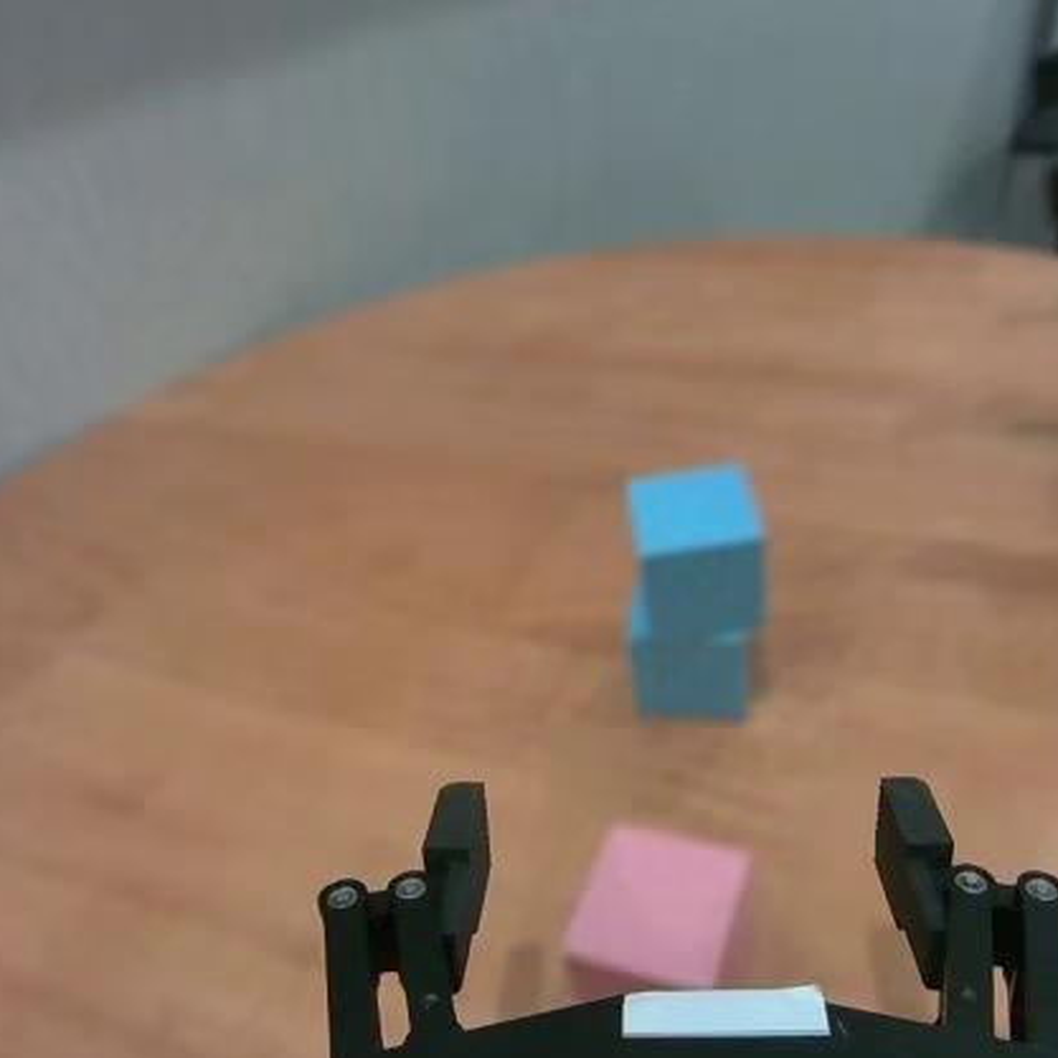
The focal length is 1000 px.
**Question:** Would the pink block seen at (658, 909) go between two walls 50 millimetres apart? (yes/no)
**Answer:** Yes

